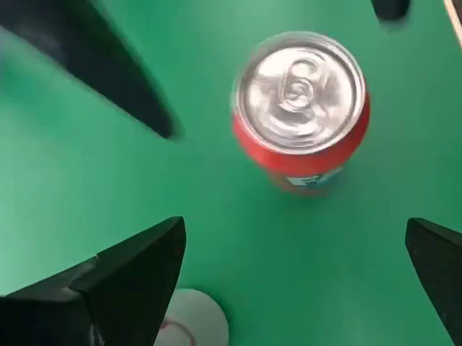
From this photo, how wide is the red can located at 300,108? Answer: Looks like 6.1 cm.
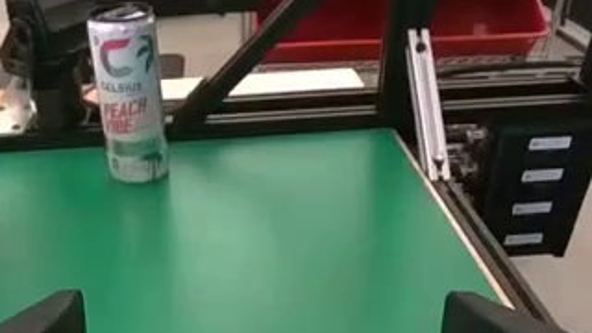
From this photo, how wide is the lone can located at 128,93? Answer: Looks like 5.6 cm.
